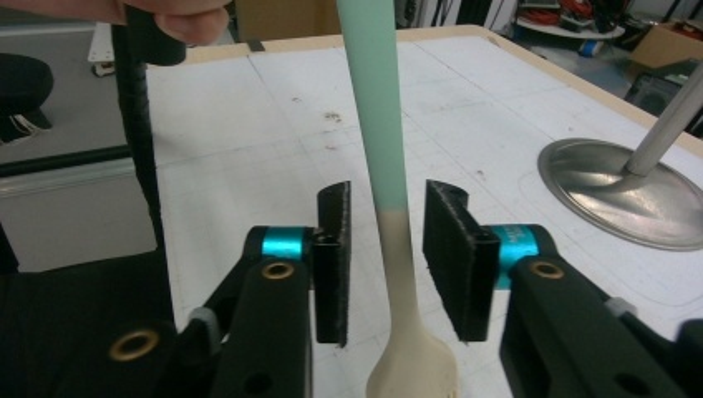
The image puts point <208, 188> at a depth of 282 millimetres.
Point <330, 181> lies at a distance from point <231, 120> of about 133 millimetres.
Between point <604, 135> and point <327, 246>, the nearer to the camera turns out to be point <327, 246>.
Of point <231, 120> and point <330, 181>, nearest the camera position is point <330, 181>.
The camera is separated from point <176, 276> by 222 millimetres.
Between point <208, 188> and point <176, 276>, the distance is 82 millimetres.
